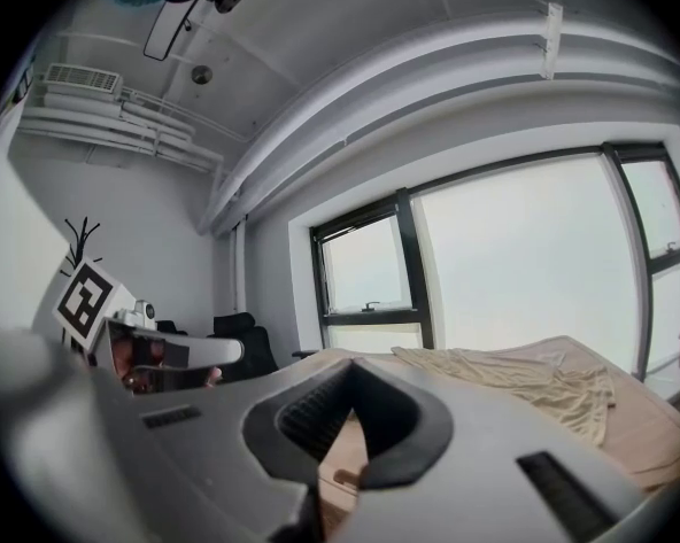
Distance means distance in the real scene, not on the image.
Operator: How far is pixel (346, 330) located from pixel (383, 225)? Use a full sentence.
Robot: Between pixel (346, 330) and pixel (383, 225), the distance is 95.7 cm.
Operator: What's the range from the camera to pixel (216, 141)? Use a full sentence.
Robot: Pixel (216, 141) appears at a camera distance of 165.6 cm.
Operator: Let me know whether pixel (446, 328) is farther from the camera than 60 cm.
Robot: yes
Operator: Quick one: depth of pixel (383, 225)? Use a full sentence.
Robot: From the viewpoint of this photo, pixel (383, 225) is 133.6 cm away.
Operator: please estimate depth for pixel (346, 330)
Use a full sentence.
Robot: Pixel (346, 330) appears at a camera distance of 150.6 cm.
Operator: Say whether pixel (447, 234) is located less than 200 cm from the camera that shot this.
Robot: yes
